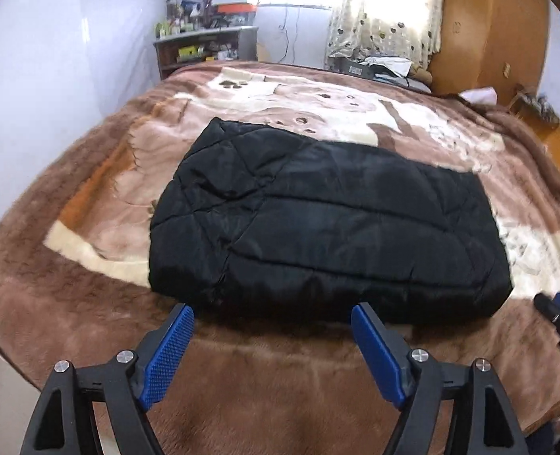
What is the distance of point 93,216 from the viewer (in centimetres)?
35.0

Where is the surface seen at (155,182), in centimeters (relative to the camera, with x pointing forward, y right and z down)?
(42.3, -23.8, -8.8)

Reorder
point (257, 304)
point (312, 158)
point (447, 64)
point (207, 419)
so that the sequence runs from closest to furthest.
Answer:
point (207, 419) → point (257, 304) → point (312, 158) → point (447, 64)

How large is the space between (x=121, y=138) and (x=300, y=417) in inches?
25.31

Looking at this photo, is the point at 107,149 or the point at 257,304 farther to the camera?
the point at 107,149

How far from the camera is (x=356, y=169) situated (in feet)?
0.935

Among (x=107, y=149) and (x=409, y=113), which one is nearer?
(x=107, y=149)

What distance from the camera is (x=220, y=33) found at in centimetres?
137.7

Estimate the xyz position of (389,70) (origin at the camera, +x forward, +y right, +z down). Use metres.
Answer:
(1.405, 0.810, -1.165)

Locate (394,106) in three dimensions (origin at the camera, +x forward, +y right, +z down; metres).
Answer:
(0.847, 0.473, -0.503)

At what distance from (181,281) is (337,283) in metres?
0.163

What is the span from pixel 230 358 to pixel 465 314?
0.293 m

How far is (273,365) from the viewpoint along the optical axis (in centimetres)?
21.9

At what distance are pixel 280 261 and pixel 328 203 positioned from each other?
8.5 cm

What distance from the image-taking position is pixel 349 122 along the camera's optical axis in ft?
2.161

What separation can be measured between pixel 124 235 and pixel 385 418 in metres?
0.443

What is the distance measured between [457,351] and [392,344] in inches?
12.04

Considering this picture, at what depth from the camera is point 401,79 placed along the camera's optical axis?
1.389 m

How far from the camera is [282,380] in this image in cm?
20.9

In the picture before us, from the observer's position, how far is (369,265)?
0.753 ft

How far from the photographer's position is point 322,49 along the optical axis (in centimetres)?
160.7

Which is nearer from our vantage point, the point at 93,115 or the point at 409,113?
the point at 409,113

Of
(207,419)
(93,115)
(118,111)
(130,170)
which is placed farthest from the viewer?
(93,115)
